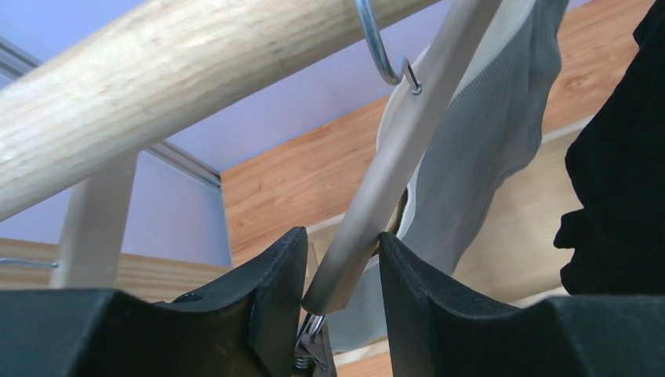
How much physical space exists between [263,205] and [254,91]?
0.67 metres

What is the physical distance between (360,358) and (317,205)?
297mm

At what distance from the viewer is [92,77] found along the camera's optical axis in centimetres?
7.3

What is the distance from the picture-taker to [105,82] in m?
0.07

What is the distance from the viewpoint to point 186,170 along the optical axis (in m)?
0.73

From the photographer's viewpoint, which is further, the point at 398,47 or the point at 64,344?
the point at 398,47

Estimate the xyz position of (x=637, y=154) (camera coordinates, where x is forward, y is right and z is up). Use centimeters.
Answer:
(20.4, 18.3, 2.3)

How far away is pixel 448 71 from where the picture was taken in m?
0.12

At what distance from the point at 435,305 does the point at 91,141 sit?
8.6cm

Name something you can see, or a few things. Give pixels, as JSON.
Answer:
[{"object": "grey fabric", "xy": [478, 158]}]

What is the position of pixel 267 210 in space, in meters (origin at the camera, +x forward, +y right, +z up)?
(0.730, -0.154, -0.039)

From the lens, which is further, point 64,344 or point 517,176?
point 517,176

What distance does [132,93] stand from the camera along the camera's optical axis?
7.4 centimetres

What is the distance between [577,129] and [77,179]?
2.064 ft

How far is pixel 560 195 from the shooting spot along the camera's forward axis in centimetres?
54.2

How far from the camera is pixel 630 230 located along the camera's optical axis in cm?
19.4

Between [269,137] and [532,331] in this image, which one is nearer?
[532,331]

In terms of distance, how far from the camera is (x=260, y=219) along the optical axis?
72.6cm
